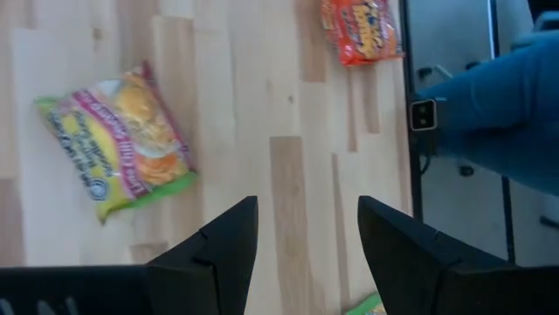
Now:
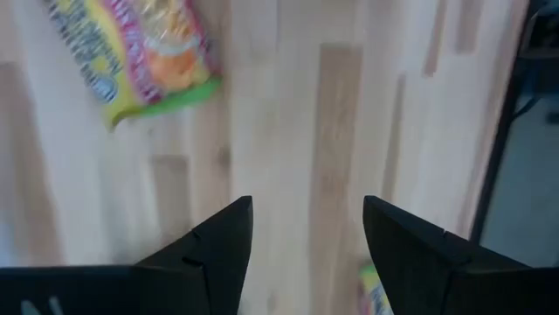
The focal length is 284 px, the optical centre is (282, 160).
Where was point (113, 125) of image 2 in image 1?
[103, 219]
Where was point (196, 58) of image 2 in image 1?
[176, 158]
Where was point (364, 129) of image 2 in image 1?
[313, 198]
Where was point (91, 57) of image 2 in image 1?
[90, 166]
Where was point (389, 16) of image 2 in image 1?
[315, 113]
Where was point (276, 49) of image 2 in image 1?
[236, 145]
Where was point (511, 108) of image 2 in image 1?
[417, 168]
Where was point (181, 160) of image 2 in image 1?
[160, 246]
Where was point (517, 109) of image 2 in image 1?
[421, 168]
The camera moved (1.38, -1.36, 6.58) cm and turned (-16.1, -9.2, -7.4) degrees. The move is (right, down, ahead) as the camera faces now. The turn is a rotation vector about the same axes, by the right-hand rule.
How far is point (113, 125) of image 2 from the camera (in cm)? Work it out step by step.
Same point in image 1: (103, 219)
Lens distortion: small
With the camera's turn undone = (103, 219) rotated by (16.1, 9.2, 7.4) degrees = (162, 118)
Shift in x = 162 - 113 = 49 px
Pixels from centre = 162 - 282 = -120 px
Depth = (focal length · move right - pixels from centre · move ahead) / shift = (284 · 1.38 - (-120) · 6.58) / 49 = (391.92 - (-789.6)) / 49 = 1181.52 / 49 = 24.1 cm
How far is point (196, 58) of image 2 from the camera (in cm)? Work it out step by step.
Same point in image 1: (176, 158)
Lens distortion: small
With the camera's turn undone = (176, 158) rotated by (16.1, 9.2, 7.4) degrees = (228, 67)
Shift in x = 228 - 196 = 32 px
Pixels from centre = 228 - 282 = -54 px
Depth = (focal length · move right - pixels from centre · move ahead) / shift = (284 · 1.38 - (-54) · 6.58) / 32 = (391.92 - (-355.32)) / 32 = 747.24 / 32 = 23.4 cm
